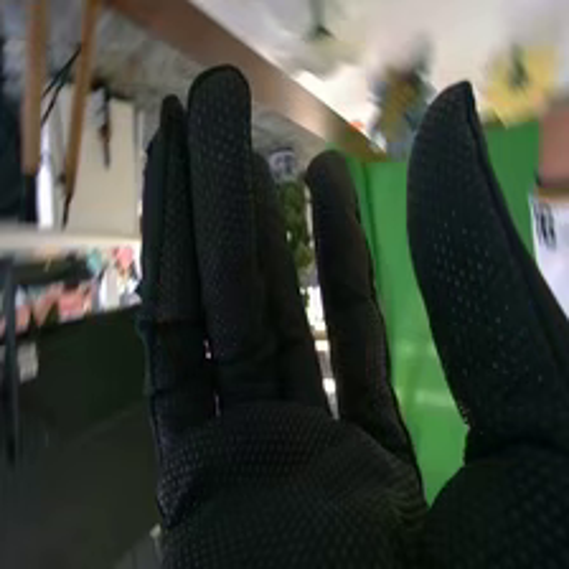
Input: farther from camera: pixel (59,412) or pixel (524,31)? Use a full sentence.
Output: Looking at pixel (59,412) and pixel (524,31), the one further back is pixel (59,412).
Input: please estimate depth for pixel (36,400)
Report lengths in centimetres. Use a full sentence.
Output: From the viewpoint of this photo, pixel (36,400) is 58.6 cm away.
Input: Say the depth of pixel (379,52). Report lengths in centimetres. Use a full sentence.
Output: From the lens, pixel (379,52) is about 17.5 cm away.
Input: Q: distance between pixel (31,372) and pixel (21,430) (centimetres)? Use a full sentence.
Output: As the crow flies, pixel (31,372) to pixel (21,430) is 6.3 cm.
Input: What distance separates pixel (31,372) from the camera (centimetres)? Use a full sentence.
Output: The distance from the camera to pixel (31,372) is 56.7 cm.
